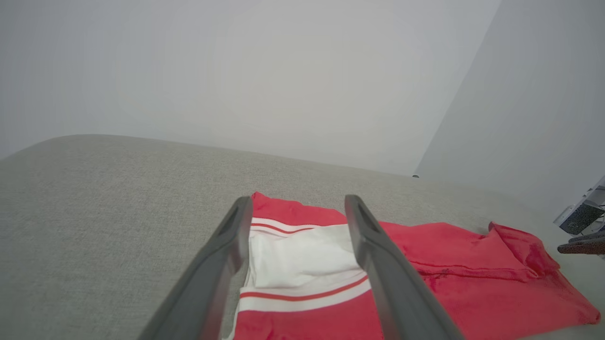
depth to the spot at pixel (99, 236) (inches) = 8.7
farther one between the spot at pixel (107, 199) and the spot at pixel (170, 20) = spot at pixel (170, 20)
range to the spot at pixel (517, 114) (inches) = 29.9
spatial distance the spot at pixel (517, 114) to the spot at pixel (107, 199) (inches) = 43.2
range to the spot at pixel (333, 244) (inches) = 8.9
